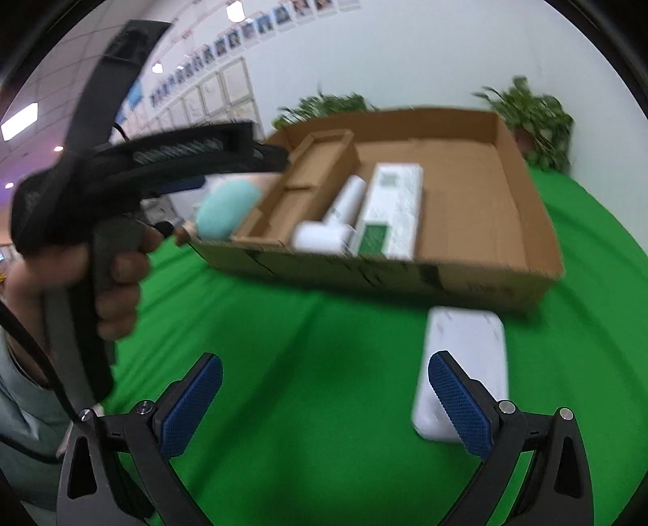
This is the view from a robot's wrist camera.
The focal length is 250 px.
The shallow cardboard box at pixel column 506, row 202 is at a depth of 25.2 centimetres.
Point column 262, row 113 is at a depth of 126.1 centimetres.
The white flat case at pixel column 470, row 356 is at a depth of 14.9 centimetres.
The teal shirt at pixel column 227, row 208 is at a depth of 28.7 centimetres.
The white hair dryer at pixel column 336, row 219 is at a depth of 27.7 centimetres.
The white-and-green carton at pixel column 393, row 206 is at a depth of 26.0 centimetres.
